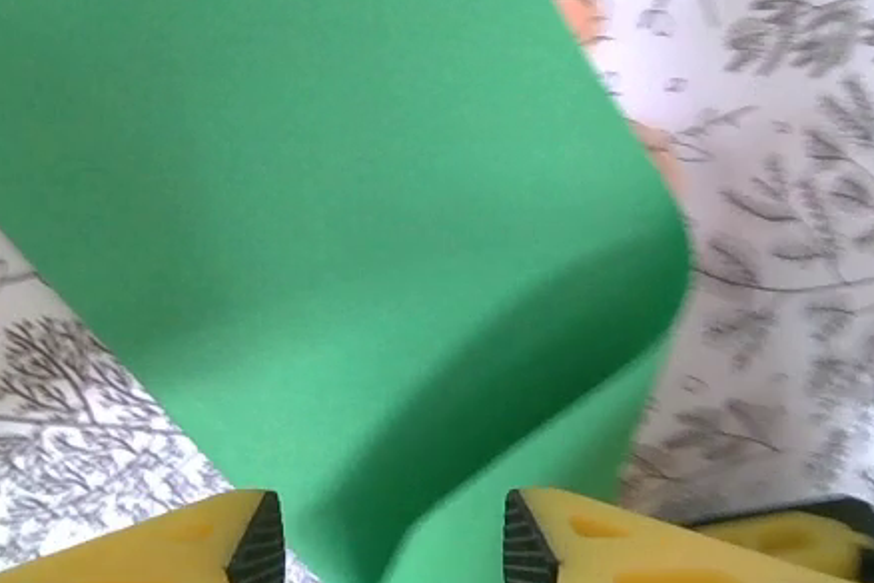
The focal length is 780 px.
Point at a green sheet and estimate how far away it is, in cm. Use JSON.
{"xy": [286, 122], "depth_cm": 12.7}
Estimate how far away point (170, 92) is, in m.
0.119
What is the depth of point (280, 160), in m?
0.127
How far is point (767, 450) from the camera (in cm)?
18.9
